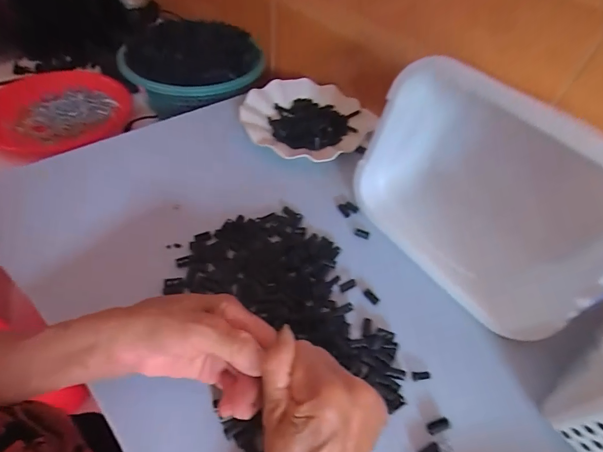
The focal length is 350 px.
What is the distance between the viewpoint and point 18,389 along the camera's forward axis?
0.263 metres

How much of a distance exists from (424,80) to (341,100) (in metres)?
0.230

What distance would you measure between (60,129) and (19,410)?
44.5 cm

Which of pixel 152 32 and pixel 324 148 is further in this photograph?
pixel 152 32

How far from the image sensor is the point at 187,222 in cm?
59.8

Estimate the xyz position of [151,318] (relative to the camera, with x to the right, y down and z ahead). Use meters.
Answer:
(-0.105, 0.064, 0.244)

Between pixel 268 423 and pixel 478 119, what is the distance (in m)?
0.339

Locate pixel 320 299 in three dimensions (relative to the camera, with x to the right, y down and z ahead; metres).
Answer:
(0.019, 0.074, 0.351)

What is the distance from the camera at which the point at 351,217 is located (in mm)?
433

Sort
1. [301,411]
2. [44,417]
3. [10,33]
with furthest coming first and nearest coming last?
1. [10,33]
2. [44,417]
3. [301,411]

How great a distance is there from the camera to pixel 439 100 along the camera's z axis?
345mm

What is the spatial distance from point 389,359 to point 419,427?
0.057 metres

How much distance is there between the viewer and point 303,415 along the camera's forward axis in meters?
0.205

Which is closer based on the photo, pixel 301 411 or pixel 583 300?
pixel 301 411

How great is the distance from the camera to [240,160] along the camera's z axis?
509 mm

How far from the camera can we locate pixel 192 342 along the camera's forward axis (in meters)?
0.245

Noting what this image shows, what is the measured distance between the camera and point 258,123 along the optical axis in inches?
20.15

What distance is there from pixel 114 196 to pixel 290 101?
12.84 inches

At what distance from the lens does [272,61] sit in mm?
812

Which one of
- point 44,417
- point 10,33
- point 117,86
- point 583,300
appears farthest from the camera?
point 10,33

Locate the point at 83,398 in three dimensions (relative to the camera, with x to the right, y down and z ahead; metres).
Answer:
(-0.332, 0.262, 0.531)

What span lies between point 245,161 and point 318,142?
0.356ft
